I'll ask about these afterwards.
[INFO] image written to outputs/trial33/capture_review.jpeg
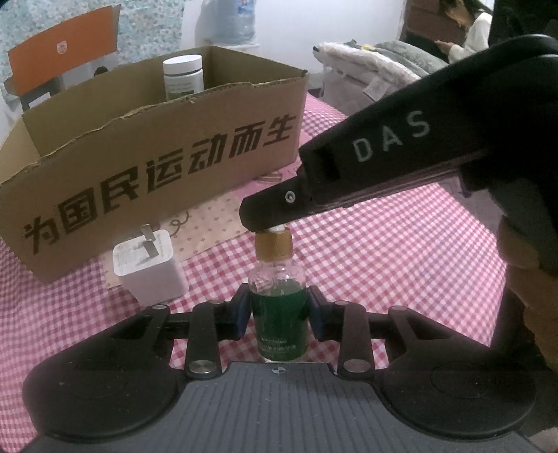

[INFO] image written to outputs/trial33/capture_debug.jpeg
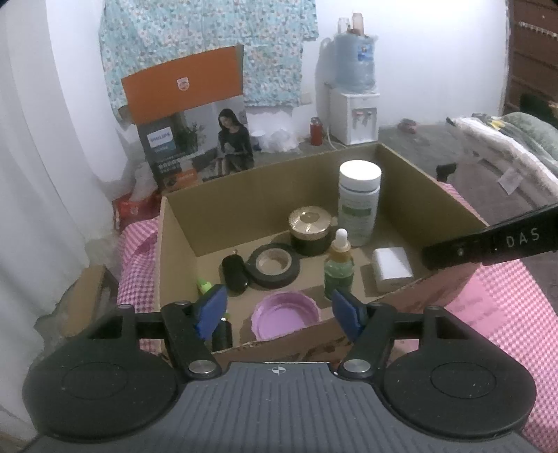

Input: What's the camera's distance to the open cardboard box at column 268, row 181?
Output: 0.318 m
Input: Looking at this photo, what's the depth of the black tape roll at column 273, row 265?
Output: 0.323 m
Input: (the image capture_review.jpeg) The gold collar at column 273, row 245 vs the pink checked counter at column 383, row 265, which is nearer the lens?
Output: The gold collar
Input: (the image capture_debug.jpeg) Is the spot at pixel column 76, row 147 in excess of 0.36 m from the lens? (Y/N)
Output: Y
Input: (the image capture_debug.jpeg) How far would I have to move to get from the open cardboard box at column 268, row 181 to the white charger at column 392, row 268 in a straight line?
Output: 0.178 m
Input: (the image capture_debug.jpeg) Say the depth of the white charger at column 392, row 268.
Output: 0.268 m
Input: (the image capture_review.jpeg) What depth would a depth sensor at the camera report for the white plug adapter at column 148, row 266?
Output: 0.139 m
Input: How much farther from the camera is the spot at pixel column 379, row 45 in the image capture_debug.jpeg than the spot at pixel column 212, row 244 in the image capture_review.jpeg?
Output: 1.141 m
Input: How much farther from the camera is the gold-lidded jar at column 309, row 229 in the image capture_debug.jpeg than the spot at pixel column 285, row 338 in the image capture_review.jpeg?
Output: 0.190 m
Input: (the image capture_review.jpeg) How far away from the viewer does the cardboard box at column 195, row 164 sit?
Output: 0.201 m
